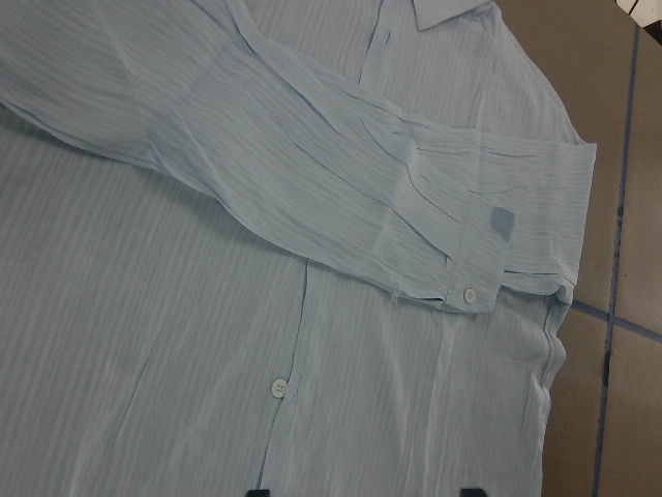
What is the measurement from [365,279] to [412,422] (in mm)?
123

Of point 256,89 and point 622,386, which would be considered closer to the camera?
point 256,89

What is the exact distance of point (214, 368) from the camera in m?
0.31

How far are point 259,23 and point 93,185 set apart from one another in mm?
168

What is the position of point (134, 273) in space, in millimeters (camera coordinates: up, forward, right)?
(-14, 293, -119)

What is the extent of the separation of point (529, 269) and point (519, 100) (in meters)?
0.18

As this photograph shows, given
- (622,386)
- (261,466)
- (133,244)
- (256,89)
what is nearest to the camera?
(133,244)

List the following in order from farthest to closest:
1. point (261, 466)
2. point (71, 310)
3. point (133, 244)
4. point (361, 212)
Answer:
1. point (361, 212)
2. point (261, 466)
3. point (133, 244)
4. point (71, 310)

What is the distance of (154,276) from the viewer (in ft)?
0.98

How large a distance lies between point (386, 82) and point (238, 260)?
0.20m

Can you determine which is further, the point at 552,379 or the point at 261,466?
the point at 552,379

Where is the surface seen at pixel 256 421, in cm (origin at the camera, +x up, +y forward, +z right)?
(-11.4, 32.3, -5.1)

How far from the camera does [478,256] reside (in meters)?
0.43

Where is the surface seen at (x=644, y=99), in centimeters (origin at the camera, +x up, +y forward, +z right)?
(20.0, 63.1, 41.3)

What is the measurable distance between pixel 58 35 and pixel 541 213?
436 mm

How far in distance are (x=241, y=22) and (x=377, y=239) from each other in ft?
0.62

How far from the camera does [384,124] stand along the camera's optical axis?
1.308ft

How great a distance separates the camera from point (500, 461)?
1.429ft

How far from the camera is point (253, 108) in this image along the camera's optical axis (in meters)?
0.34

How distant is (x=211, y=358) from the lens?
1.021ft

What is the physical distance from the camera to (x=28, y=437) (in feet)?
0.84

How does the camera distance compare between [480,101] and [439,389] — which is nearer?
[439,389]

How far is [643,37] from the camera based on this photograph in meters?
0.65
